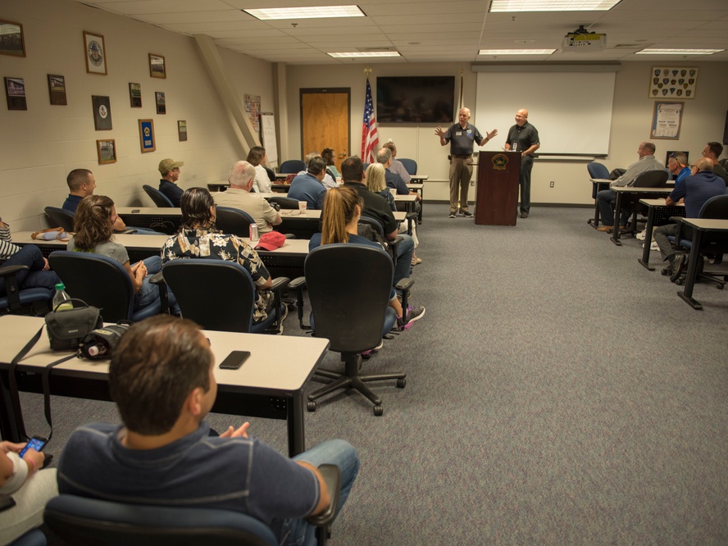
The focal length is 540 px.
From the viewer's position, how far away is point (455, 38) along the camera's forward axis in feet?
23.4

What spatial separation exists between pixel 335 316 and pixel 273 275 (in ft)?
5.46

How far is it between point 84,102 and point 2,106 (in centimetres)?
100

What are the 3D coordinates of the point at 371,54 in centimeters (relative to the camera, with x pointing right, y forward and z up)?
(12, 871, 353)

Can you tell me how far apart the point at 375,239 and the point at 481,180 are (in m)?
5.08

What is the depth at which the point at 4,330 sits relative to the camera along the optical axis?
6.82ft

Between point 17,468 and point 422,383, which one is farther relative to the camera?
point 422,383

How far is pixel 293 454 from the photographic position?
5.84 feet

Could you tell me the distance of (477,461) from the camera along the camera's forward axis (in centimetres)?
248

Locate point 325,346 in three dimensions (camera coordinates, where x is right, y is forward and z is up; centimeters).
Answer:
(-14, 196, -27)

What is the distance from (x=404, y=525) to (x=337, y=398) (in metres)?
1.03

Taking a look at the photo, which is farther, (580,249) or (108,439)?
(580,249)

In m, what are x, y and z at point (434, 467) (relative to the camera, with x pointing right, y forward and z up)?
(0.31, 2.43, -0.87)

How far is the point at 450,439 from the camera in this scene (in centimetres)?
265

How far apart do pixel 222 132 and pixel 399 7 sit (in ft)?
12.9

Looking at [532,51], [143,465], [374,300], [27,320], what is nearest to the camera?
[143,465]

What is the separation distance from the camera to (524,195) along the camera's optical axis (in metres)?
9.01

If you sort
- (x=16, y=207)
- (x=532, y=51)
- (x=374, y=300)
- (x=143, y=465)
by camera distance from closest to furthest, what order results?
(x=143, y=465) → (x=374, y=300) → (x=16, y=207) → (x=532, y=51)

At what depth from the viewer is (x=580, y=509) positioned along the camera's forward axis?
2.16 meters

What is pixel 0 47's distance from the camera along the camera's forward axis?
14.1 ft

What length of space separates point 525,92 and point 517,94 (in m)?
0.13

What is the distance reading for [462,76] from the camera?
9.86 m

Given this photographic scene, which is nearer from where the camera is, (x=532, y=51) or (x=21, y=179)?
(x=21, y=179)
